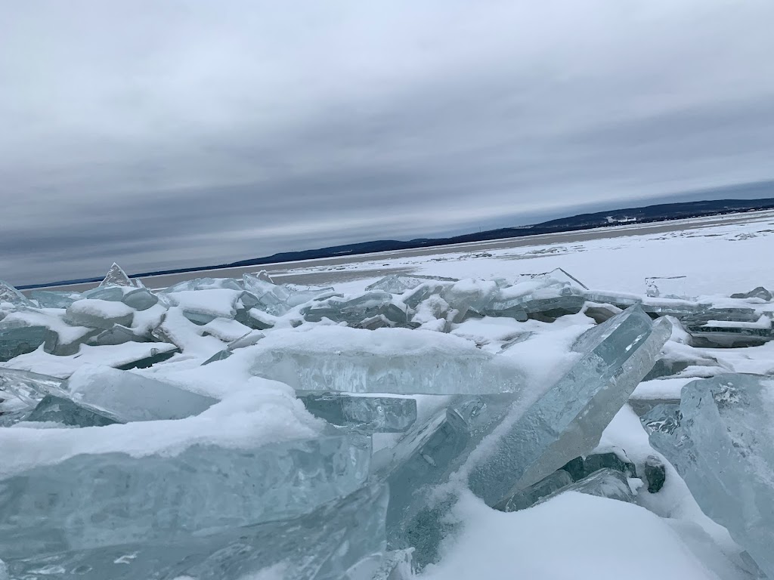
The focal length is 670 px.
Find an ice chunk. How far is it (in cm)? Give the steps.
Pixel: (382, 361)
Edges: (256, 354), (521, 373)
Size in pixels = sqrt((521 - 256)^2 + (373 - 354)^2) = 266 px
Real size: about 85.0 cm
Distance = focal length * real size / size in pixels = 670 * 85.0 / 266 = 214.1 cm
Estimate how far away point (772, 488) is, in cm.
173.0
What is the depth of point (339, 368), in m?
2.144
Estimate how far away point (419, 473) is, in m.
1.947
